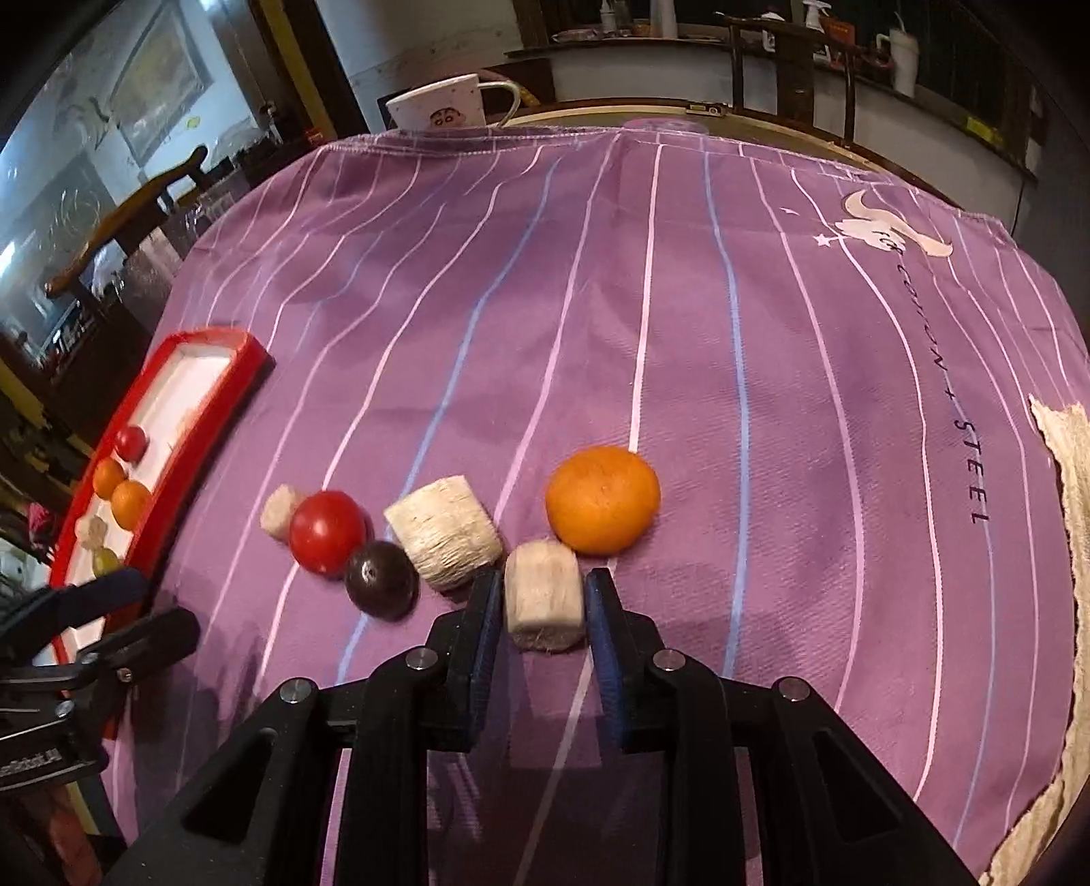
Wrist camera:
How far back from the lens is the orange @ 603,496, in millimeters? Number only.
115
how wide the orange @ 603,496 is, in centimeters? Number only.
3
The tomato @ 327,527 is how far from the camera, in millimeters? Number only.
134
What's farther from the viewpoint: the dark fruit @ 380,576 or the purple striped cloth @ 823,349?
purple striped cloth
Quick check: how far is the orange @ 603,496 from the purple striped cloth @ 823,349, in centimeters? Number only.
13
